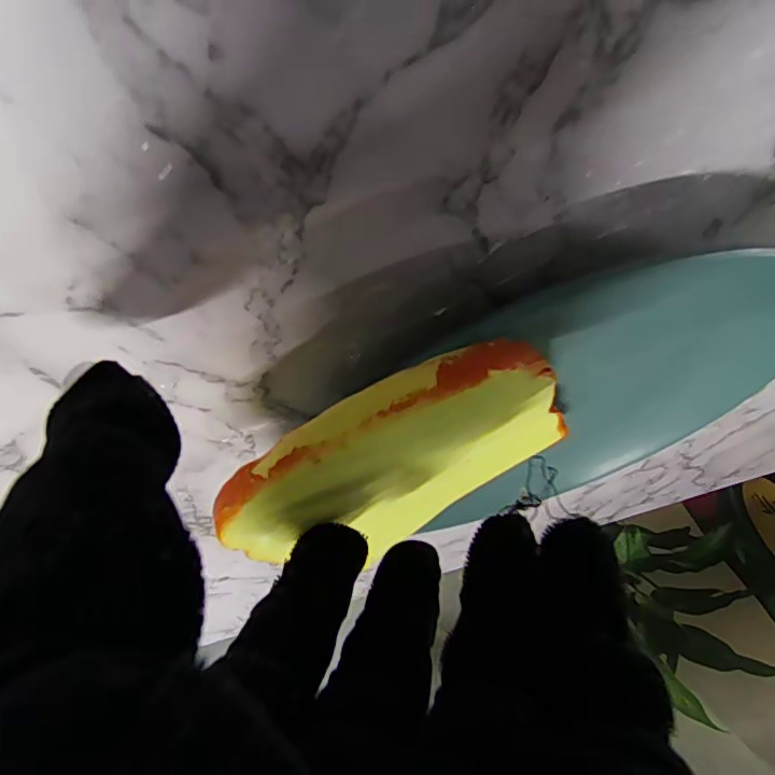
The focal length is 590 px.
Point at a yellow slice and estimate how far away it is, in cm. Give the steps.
Position in the image: (420, 437)
Endpoints: (245, 553), (544, 358)
Span in pixels = sqrt((544 - 245)^2 + (553 - 358)^2) = 357 px
Physical span: about 8.7 cm
Distance from the camera = focal length * physical span / span in pixels = 590 * 8.7 / 357 = 14.4 cm
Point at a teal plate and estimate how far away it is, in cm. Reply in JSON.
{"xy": [664, 337], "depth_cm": 18.2}
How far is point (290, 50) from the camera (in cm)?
8.5
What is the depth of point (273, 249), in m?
0.119
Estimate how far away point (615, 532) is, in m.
0.805
